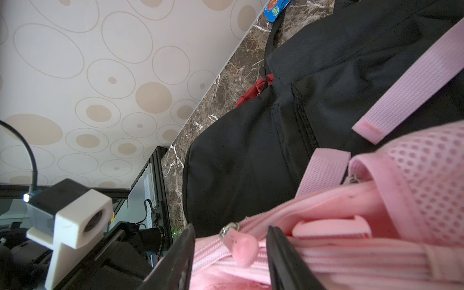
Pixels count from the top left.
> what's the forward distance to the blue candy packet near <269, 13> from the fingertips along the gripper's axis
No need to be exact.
About 15 in
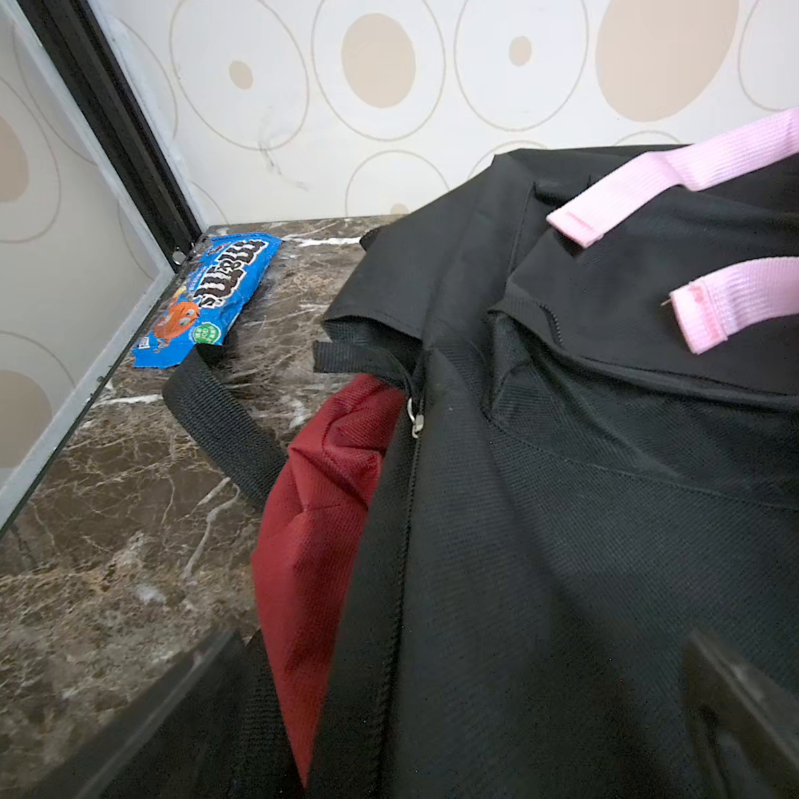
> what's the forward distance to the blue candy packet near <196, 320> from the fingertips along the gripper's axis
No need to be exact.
About 8 in
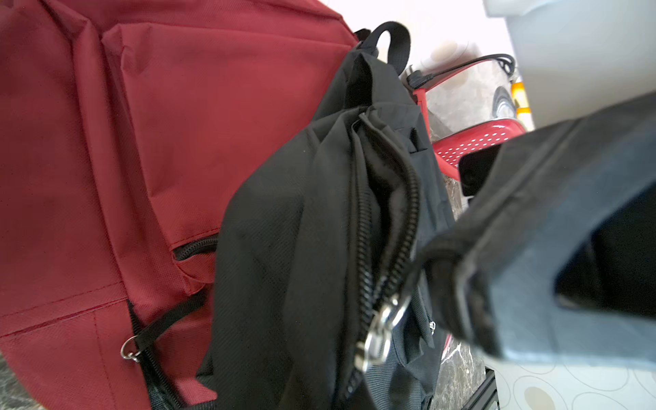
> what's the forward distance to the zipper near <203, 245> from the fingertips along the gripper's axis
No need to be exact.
About 3 in
